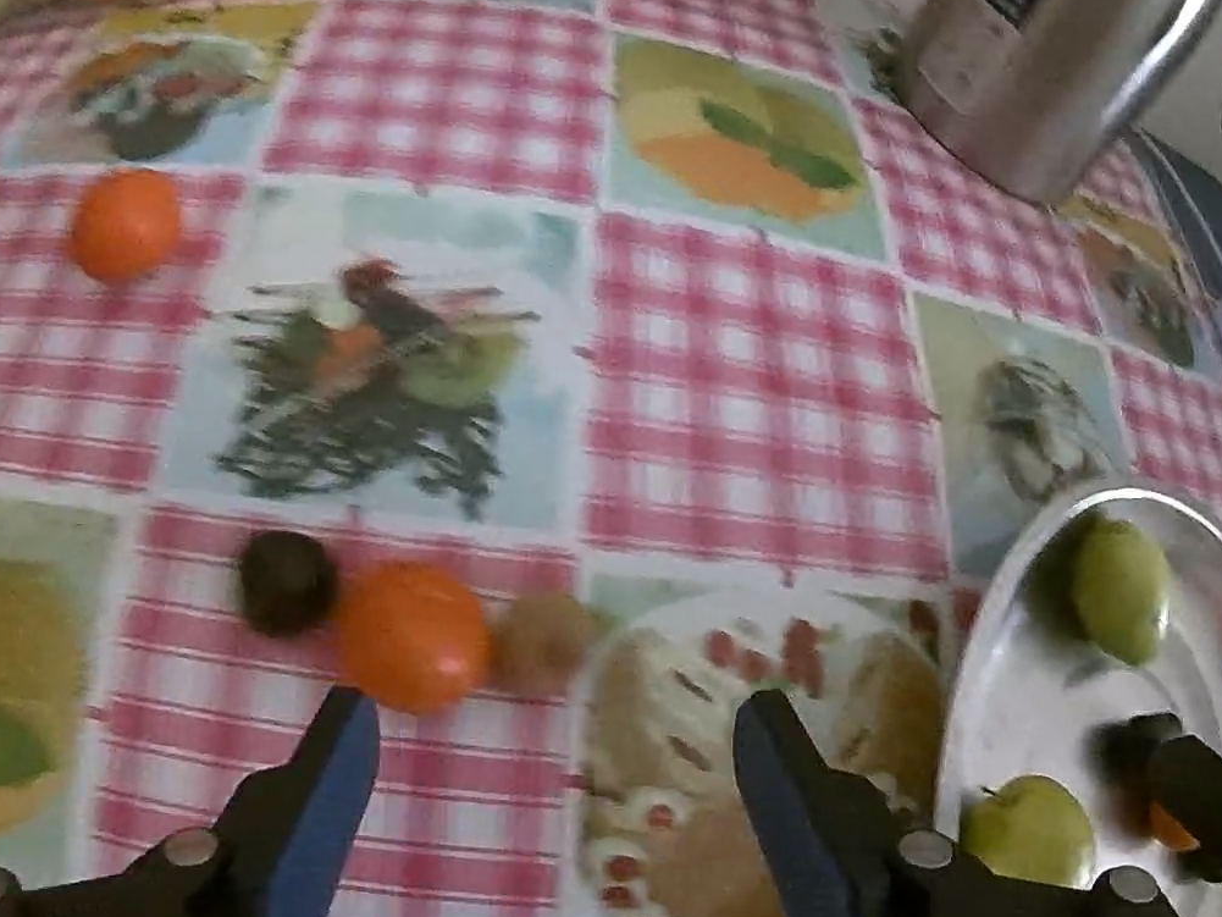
Jaw opening for the brown fruit @ (542,640)? Roughly is fine.
Answer: 2 centimetres wide.
Could you work out the distance between the dark fruit @ (287,580) and the brown fruit @ (542,640)? Roughly is fine.
Answer: Roughly 6 centimetres in a straight line.
Depth of the dark fruit @ (287,580) from the viewer? Roughly is fine.
Answer: It's roughly 17 centimetres from the lens.
In this picture, how far from the camera is the brown fruit @ (542,640)? Roughly is fine.
Answer: About 17 centimetres.
